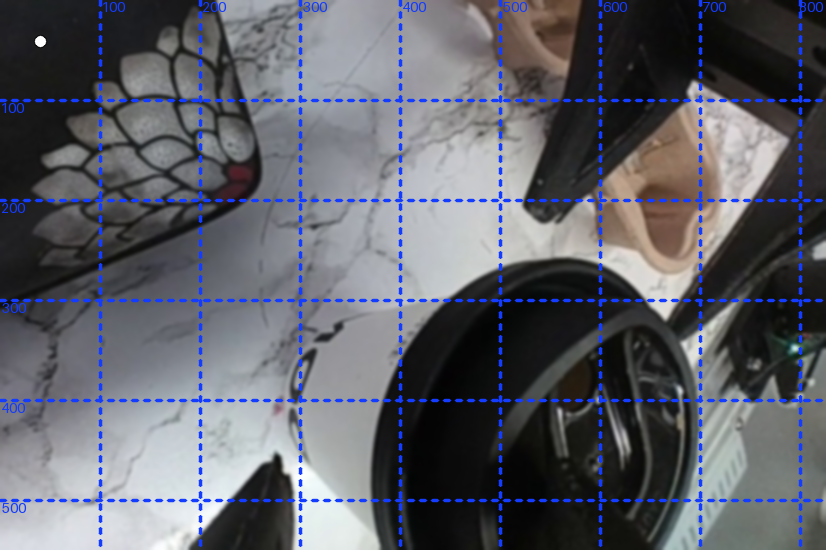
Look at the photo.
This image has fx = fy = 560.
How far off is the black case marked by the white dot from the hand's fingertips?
17.8 cm
